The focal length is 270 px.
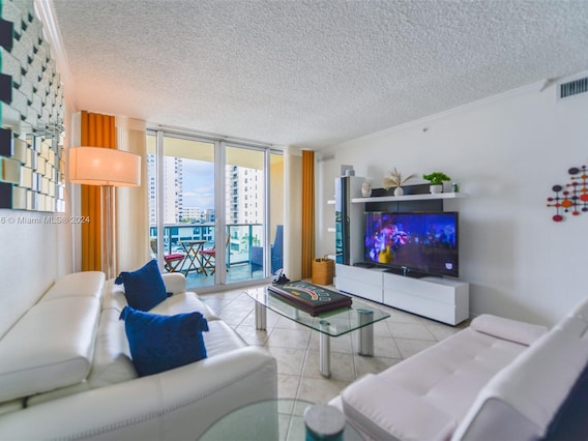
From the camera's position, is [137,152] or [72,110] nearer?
[72,110]

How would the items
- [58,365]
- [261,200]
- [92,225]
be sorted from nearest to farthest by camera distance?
1. [58,365]
2. [92,225]
3. [261,200]

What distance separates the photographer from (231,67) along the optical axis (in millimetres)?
2197

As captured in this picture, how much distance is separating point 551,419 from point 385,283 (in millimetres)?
2920

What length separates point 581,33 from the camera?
1.85 metres

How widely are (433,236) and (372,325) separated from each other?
1443 millimetres

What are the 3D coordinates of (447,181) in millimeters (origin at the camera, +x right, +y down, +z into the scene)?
(1729, -438, 3087)

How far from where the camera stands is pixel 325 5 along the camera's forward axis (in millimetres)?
1591

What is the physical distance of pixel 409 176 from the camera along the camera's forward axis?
3.54m

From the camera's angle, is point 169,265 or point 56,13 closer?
point 56,13

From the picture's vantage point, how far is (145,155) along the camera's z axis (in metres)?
3.36

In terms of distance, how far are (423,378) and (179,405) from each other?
3.45 ft

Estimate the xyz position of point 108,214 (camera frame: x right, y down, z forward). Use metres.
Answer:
(-1.93, -0.06, 2.77)

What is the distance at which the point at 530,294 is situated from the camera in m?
2.62

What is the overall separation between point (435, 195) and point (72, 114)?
399 centimetres

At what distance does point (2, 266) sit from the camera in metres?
1.03

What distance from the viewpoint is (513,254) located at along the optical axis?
2737 mm

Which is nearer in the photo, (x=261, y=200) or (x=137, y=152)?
(x=137, y=152)

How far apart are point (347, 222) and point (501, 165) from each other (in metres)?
1.82

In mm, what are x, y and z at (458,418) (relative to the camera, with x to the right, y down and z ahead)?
(600, 726, 1004)

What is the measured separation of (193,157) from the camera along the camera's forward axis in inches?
159

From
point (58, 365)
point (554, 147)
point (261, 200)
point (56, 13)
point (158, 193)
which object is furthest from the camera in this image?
point (261, 200)

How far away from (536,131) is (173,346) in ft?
11.2
